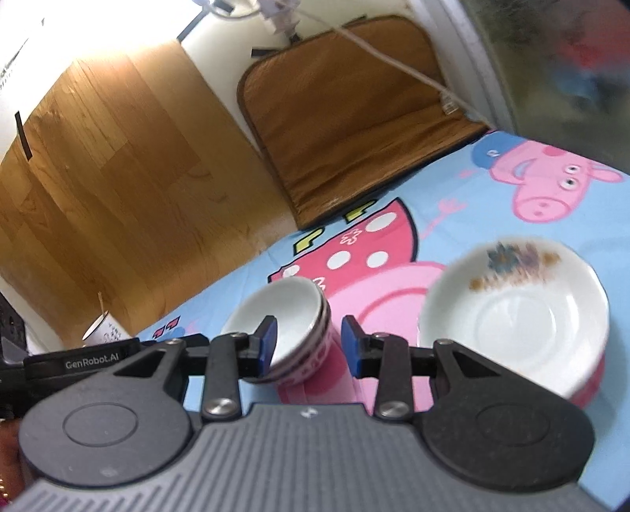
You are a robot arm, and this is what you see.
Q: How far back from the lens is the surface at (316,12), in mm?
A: 396
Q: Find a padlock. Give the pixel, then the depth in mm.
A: padlock not visible
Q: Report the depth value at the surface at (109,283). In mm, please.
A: 569
